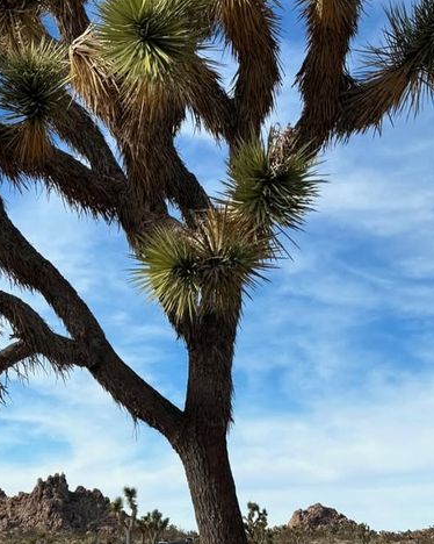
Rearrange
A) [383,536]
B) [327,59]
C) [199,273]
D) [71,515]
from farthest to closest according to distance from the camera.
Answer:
1. [71,515]
2. [383,536]
3. [327,59]
4. [199,273]

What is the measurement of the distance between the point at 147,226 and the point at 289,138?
1437 millimetres

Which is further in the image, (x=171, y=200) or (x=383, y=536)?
(x=383, y=536)

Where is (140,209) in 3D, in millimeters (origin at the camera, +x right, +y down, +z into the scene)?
(-631, -514, 7938)

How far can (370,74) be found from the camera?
26.7 feet

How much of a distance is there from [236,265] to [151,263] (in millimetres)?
605

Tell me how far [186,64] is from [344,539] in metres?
51.3

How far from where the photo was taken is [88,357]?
774 cm

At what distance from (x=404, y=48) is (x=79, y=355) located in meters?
3.66

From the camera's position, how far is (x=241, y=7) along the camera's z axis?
7.58 metres

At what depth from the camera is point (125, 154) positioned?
8.09 m

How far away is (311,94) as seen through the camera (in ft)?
26.3

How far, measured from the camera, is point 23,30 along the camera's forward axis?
855 centimetres

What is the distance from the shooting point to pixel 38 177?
812 cm

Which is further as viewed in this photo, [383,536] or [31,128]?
[383,536]

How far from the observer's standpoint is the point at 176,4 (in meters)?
6.96

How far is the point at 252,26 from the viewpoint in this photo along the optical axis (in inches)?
303

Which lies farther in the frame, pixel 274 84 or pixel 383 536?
pixel 383 536

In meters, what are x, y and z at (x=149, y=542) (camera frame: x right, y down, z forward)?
(-3.32, 13.14, 46.65)

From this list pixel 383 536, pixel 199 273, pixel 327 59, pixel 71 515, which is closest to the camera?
pixel 199 273

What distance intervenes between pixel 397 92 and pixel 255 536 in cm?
3265

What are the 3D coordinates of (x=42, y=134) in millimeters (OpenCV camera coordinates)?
(-1409, -1111, 7692)

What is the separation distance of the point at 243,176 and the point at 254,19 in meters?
1.61
